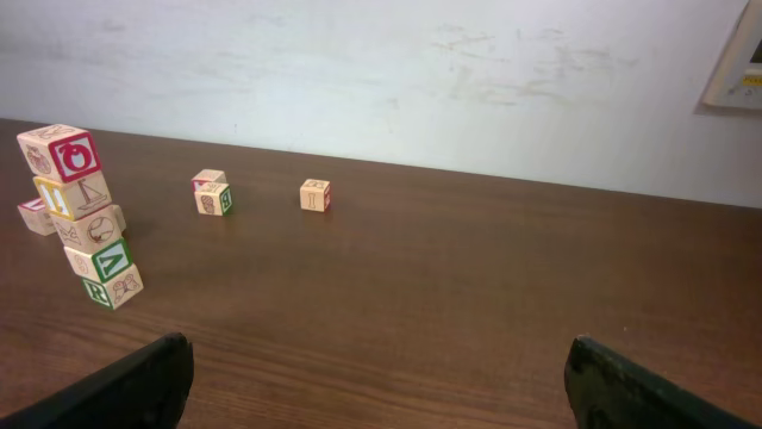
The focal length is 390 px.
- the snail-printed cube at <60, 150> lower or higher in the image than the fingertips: Higher.
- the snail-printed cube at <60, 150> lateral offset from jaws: Left: 22cm.
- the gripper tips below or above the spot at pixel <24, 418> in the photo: Above.
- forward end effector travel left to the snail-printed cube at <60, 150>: 18cm.
